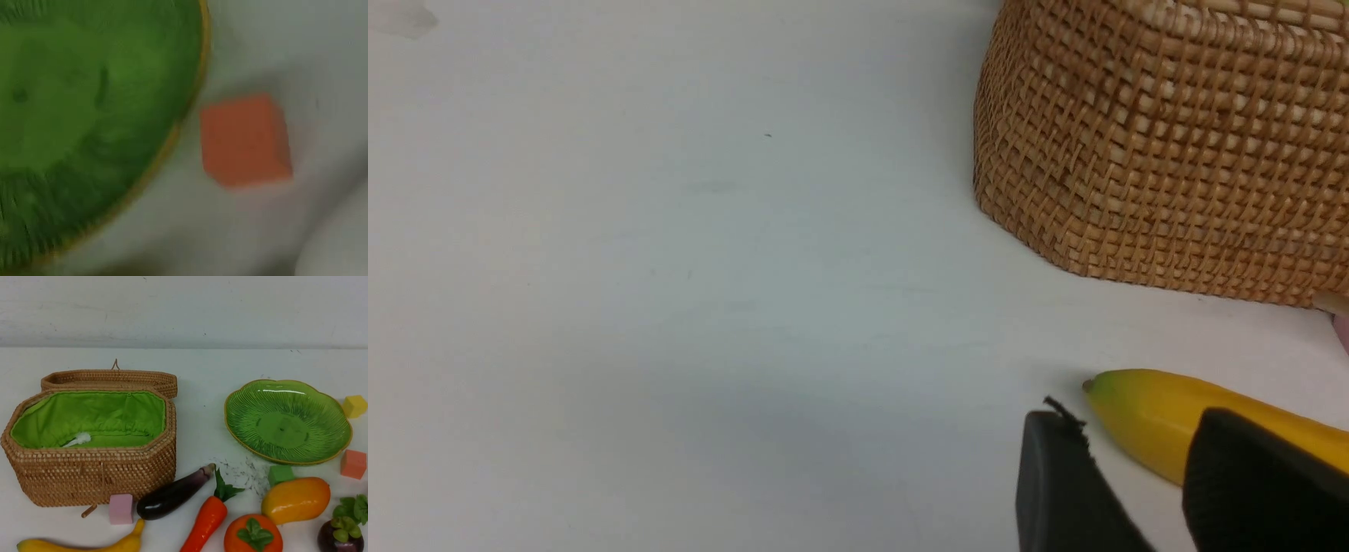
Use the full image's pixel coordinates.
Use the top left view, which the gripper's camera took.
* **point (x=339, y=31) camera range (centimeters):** 40.1
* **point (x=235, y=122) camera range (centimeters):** 35.6
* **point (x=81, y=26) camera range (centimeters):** 46.5
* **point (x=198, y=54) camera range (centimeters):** 37.8
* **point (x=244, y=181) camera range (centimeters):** 36.3
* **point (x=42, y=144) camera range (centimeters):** 43.7
